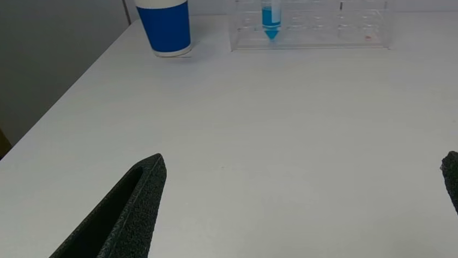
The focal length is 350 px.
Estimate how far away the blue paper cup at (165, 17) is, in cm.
47.7
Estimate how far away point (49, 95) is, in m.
0.85
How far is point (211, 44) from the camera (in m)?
0.56
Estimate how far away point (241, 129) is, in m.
0.38
